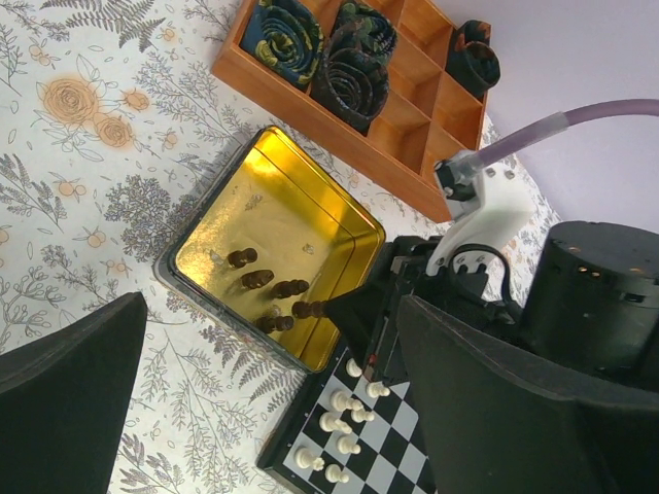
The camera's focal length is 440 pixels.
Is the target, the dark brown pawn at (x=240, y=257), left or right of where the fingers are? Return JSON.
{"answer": "left"}
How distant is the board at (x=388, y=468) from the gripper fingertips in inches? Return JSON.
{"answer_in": 15.4}
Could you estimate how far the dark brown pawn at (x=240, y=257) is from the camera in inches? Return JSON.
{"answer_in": 15.8}
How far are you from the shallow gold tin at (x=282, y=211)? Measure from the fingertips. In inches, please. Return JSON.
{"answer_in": 12.4}
